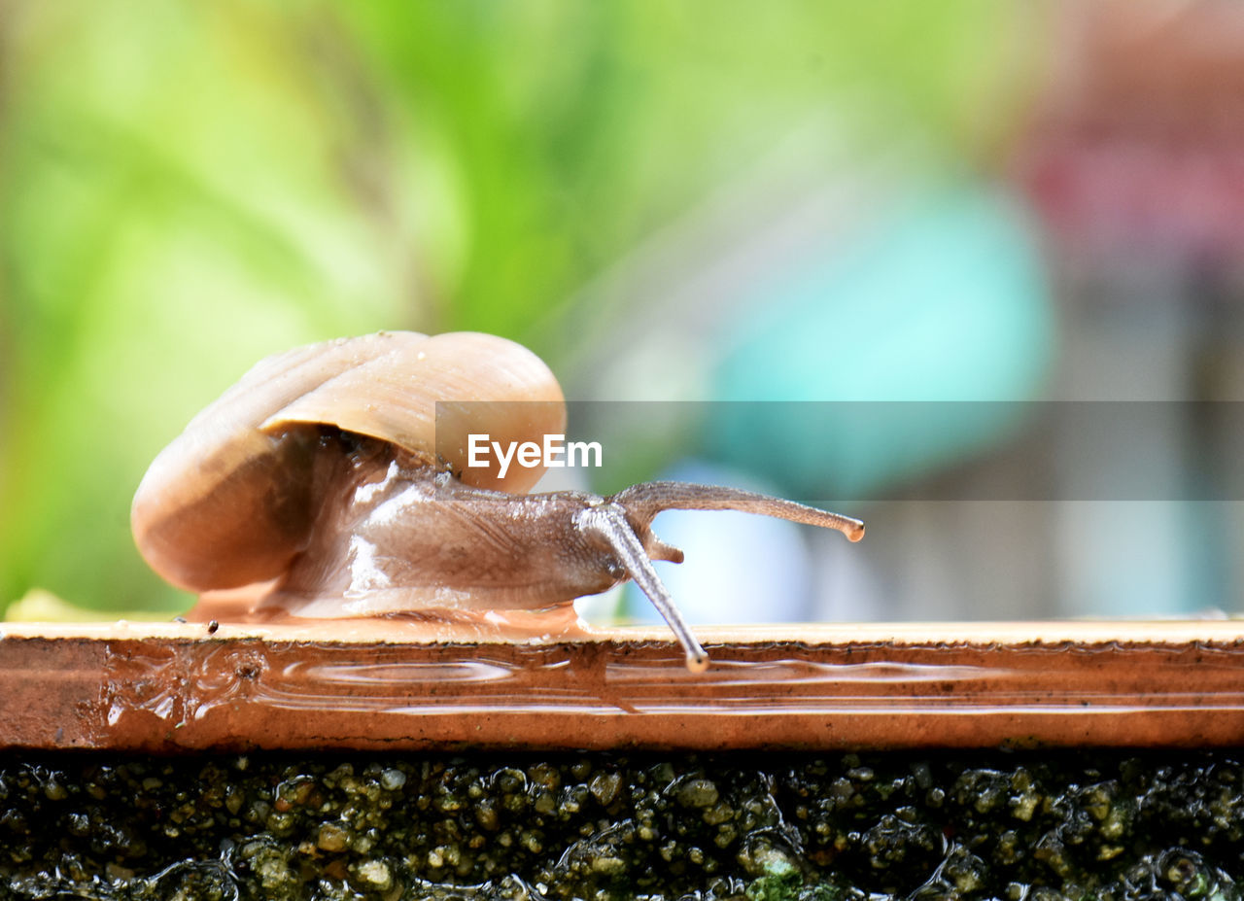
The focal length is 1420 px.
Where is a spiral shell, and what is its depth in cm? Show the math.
Pixel: (298, 454)
Opposite edges: (134, 525), (537, 358)
Size in pixels = √((537 - 134)² + (525 - 358)²) = 436 px
True size ≈ 3.0 cm
Distance from the camera = focal length × true size / size in pixels = 1420 × 3.0 / 436 = 9.8 cm
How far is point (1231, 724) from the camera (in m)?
0.073
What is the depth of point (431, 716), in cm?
7.4
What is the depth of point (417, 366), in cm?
9.8
